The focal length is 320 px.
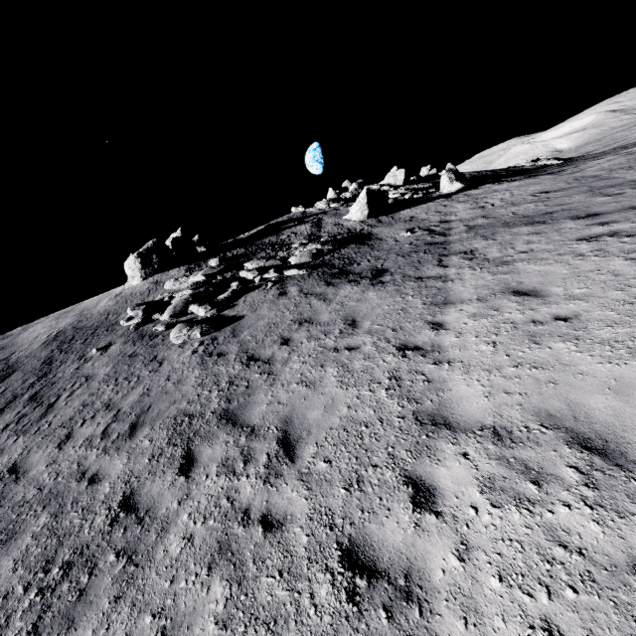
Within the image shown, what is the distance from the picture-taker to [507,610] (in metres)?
2.64

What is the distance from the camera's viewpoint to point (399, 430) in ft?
15.9

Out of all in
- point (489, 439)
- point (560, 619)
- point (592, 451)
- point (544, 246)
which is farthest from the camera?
point (544, 246)

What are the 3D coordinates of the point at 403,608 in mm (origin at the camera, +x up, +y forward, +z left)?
(-2690, 2943, -796)

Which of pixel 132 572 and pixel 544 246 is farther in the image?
pixel 544 246

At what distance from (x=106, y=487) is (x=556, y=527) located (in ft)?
22.5

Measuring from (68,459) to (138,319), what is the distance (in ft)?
26.4

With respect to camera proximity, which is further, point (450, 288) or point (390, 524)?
point (450, 288)

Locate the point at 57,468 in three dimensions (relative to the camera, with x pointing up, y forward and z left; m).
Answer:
(-3.21, 6.79, 5.57)

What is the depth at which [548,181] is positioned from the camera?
59.0 feet

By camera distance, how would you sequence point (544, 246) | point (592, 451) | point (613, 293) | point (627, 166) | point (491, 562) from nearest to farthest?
point (491, 562) < point (592, 451) < point (613, 293) < point (544, 246) < point (627, 166)

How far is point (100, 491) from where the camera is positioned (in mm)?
5801

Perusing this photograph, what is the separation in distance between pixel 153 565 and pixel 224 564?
112cm

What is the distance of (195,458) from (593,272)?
8692mm

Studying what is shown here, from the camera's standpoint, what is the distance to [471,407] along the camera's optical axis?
4.68 metres

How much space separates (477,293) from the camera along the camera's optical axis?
781 cm

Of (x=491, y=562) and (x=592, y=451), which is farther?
(x=592, y=451)

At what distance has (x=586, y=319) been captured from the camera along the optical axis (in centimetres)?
532

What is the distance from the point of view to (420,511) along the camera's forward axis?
3.67 m

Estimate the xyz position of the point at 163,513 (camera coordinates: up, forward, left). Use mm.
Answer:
(-3058, 4980, 2420)

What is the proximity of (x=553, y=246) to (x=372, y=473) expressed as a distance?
802 cm

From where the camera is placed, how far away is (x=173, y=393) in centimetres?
823

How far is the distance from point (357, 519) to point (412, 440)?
1.34 m
